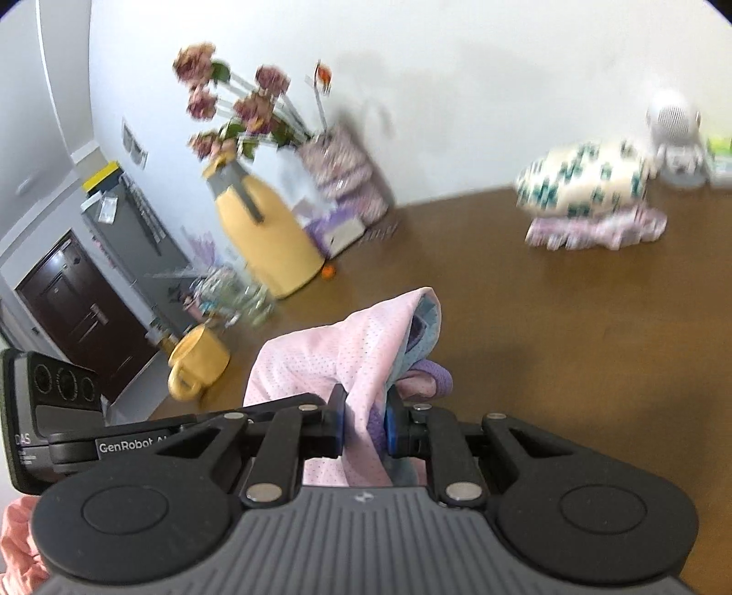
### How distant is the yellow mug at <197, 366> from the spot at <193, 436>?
52.3 cm

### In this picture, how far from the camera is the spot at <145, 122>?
135.0 cm

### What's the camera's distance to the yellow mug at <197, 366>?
53.6 cm

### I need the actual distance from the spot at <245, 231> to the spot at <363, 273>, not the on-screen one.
24.1 cm

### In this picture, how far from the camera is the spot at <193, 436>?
7.9 cm

